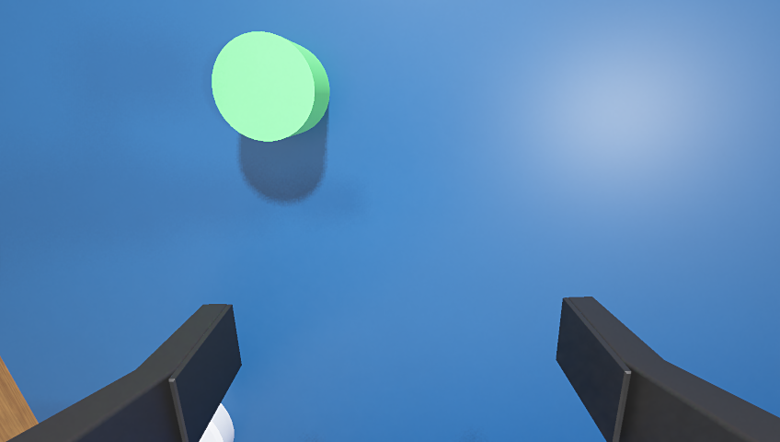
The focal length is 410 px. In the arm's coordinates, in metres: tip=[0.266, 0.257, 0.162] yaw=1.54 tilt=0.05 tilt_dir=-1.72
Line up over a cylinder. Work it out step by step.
Cylinder: pixel (269, 87)
Where the gripper would land: (405, 203)
Error right in the image ≈ -0.067 m
Error up in the image ≈ 0.072 m
Image right, in the arm's axes = (cos(yaw), sin(yaw)) = (cos(1.54), sin(1.54)) = (0.031, 1.000)
Image up, in the arm's axes = (-sin(yaw), cos(yaw)) = (-1.000, 0.031)
Move = error right × image right + error up × image up = -0.067 × (0.031, 1.000) + 0.072 × (-1.000, 0.031) = (-0.074, -0.065) m
Goal = tip + move = (0.266, 0.257) + (-0.074, -0.065) = (0.192, 0.192) m
Length of the move = √((-0.074)² + (-0.065)²) = 0.098 m
Lined up before the move (within 0.02 m)? 0.098 ≥ 0.02, so no
